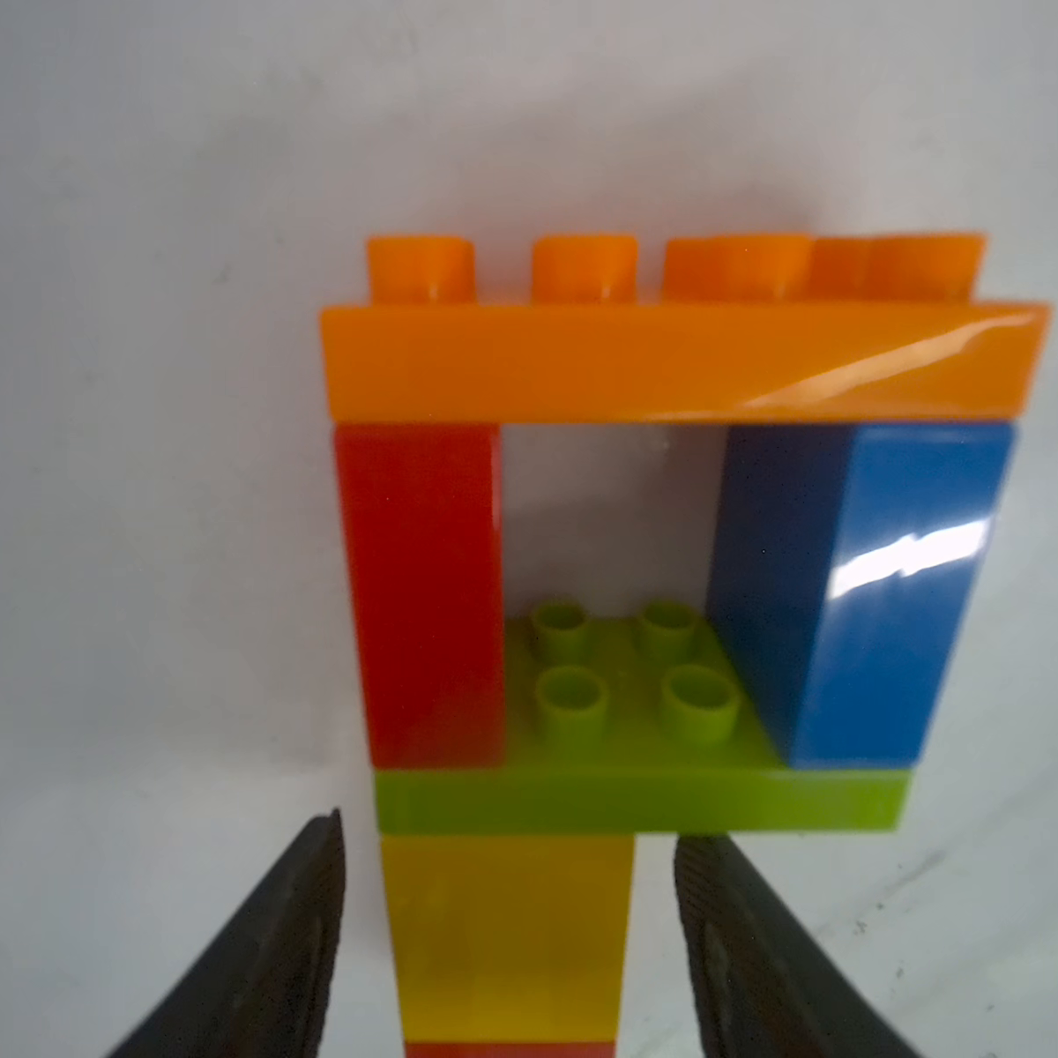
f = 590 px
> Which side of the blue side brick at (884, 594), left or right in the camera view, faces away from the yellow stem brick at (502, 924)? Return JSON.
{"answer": "right"}
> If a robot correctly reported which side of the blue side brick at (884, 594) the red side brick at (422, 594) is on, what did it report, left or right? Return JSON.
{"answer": "left"}
